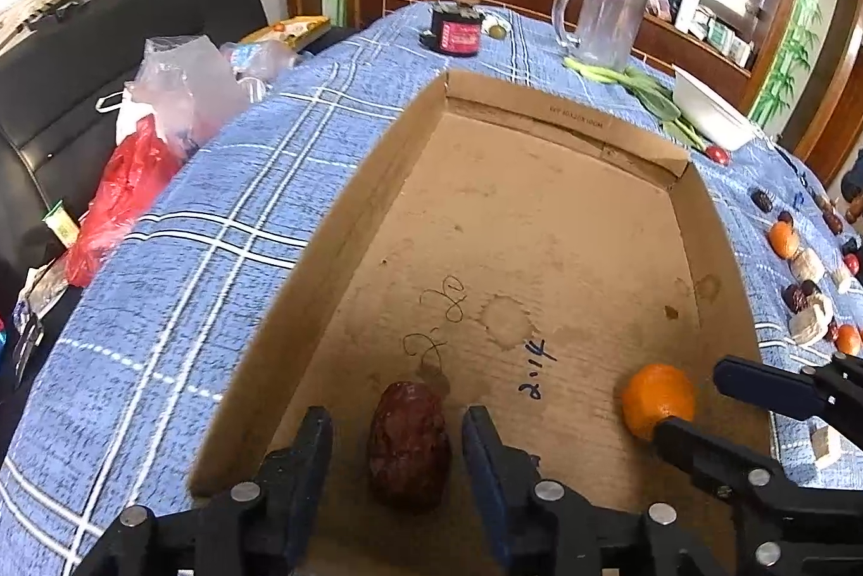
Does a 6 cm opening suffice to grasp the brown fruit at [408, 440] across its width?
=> Yes.
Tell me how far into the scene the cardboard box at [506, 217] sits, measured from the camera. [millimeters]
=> 204 mm.
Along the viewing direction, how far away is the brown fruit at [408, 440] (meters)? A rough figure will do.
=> 0.11 m.
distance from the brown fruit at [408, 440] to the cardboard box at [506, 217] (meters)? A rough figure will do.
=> 0.14 m.
